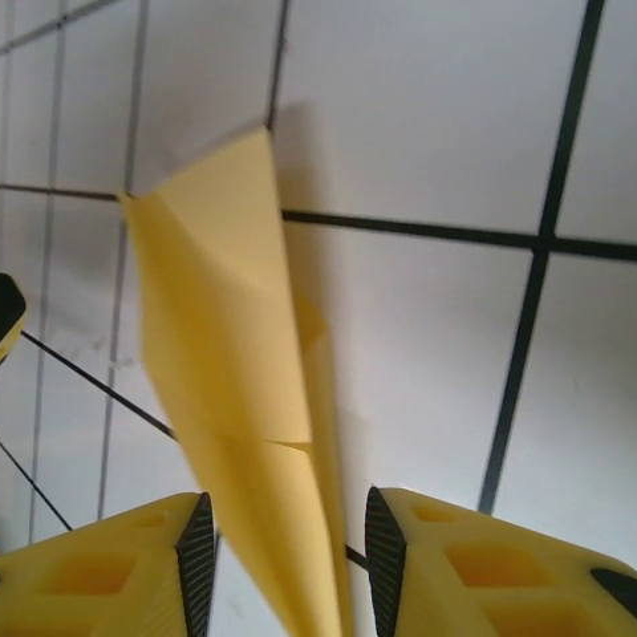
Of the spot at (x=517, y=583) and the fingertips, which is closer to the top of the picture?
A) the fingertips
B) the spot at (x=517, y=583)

A) the fingertips

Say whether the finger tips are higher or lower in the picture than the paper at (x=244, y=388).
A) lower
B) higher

A) lower

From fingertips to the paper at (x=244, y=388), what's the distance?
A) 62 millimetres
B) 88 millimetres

B) 88 millimetres

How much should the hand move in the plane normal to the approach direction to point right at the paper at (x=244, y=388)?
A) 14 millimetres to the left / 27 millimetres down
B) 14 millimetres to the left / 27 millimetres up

A) 14 millimetres to the left / 27 millimetres down

